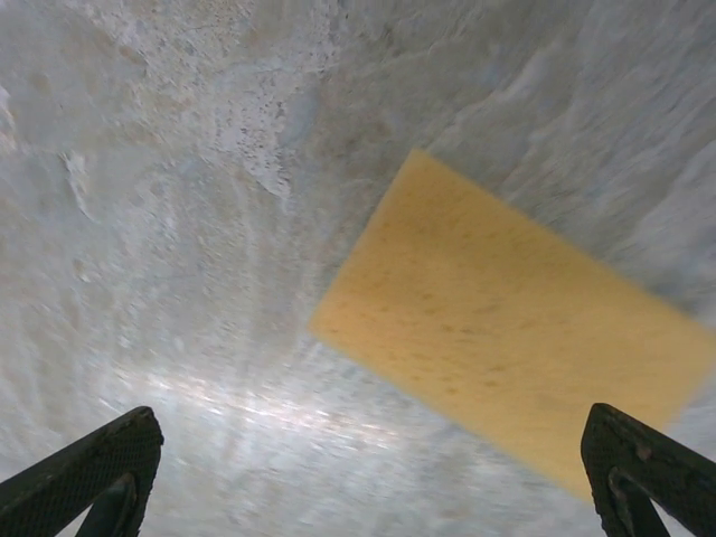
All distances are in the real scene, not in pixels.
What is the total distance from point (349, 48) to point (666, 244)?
128 millimetres

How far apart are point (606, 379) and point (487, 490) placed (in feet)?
0.20

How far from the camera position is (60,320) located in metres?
0.18

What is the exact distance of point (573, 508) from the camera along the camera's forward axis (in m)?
0.17

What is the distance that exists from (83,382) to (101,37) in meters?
0.14

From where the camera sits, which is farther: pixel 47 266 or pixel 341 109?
pixel 47 266

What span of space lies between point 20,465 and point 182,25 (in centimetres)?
19.7

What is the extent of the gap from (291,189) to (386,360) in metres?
0.07

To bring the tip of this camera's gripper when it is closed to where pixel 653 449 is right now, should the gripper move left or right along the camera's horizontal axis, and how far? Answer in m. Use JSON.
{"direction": "right", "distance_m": 0.046}

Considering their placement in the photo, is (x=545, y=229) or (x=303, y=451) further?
(x=303, y=451)

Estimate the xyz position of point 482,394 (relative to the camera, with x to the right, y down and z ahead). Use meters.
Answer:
(0.045, 0.047, 0.164)

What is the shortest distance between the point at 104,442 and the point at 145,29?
14.4 cm

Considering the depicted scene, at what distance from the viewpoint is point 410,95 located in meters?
0.15

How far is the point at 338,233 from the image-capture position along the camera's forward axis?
16.0 centimetres

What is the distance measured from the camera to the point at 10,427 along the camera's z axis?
0.617 ft

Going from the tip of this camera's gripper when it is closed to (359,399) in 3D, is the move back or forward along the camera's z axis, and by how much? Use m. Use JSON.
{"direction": "forward", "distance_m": 0.075}

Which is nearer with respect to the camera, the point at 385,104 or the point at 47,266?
the point at 385,104

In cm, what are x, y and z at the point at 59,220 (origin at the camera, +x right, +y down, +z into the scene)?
(-11.9, -1.9, 17.0)

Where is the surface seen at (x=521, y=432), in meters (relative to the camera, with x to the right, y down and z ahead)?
(0.061, 0.062, 0.165)

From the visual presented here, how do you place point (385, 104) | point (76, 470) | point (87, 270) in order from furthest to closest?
point (87, 270) → point (385, 104) → point (76, 470)

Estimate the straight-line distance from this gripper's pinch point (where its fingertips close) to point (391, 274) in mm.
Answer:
74

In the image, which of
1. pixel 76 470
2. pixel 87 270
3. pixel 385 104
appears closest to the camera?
pixel 76 470

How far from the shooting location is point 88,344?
178 millimetres

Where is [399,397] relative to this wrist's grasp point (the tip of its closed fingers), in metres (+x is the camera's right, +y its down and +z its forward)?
(0.012, 0.015, 0.073)

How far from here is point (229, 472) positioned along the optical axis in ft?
0.59

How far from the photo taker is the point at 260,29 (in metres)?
0.15

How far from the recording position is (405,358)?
16.5 centimetres
